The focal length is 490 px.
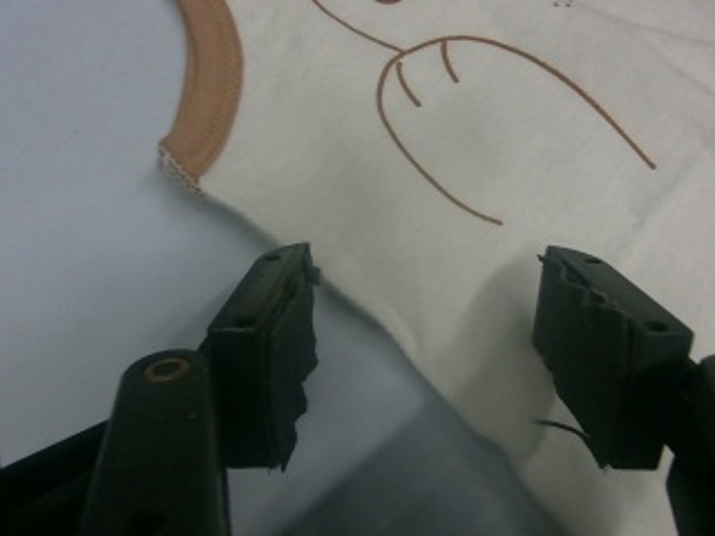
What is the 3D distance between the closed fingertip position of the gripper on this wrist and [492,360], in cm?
2.1

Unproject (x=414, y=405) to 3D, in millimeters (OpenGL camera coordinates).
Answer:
(12, -29, -100)

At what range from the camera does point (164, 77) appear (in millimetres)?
131

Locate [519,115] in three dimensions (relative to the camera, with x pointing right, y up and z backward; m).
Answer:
(0.042, 0.039, -0.123)

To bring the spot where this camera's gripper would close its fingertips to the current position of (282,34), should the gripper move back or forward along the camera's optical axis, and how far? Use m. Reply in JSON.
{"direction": "forward", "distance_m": 0.021}

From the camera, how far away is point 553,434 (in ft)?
0.317

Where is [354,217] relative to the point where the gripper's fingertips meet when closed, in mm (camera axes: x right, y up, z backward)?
(-16, 19, -1)

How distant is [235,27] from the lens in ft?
0.443

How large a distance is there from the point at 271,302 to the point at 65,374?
0.059 meters

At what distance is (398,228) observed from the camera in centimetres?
11.3

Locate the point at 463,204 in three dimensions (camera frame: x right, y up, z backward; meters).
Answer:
(0.025, 0.015, -0.114)

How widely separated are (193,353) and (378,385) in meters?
0.044

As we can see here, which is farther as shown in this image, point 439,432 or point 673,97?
point 673,97

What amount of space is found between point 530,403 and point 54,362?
0.331 ft

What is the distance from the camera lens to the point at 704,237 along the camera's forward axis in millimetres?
109

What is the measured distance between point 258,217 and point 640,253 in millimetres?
89

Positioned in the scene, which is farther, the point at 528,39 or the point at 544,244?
the point at 528,39

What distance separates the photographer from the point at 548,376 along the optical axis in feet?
0.327

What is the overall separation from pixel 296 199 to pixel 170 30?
65 millimetres

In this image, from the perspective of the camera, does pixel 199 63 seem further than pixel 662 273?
Yes

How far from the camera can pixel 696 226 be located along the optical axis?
11.0cm

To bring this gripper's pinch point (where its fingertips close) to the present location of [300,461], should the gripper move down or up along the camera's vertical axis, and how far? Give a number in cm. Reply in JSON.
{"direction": "down", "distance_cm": 3.1}

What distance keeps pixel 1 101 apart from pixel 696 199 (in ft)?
0.581

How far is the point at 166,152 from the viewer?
0.394ft

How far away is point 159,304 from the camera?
0.359ft
